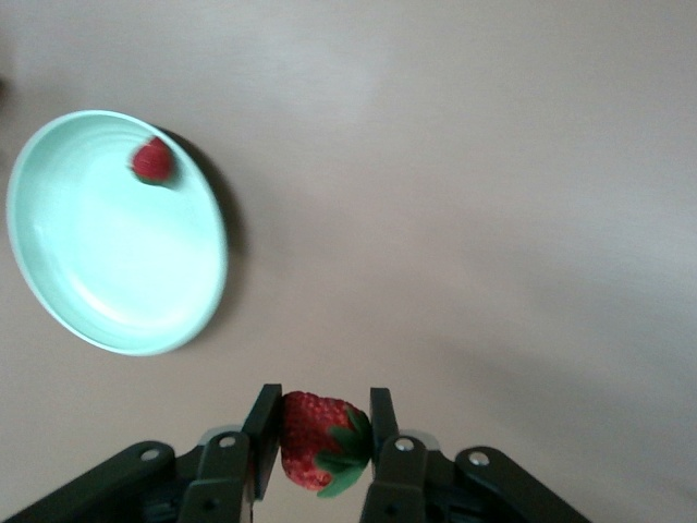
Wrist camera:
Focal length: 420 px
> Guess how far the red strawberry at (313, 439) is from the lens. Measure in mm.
131 mm or so.
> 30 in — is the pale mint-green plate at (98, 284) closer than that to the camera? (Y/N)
Y.
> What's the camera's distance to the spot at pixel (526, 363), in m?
Maybe 0.316 m.
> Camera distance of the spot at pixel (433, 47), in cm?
Maybe 28.1 cm.
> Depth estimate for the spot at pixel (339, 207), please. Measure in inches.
It's roughly 12.6 in from the lens.
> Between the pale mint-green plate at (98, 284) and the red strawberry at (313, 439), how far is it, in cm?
roughly 32.7 cm
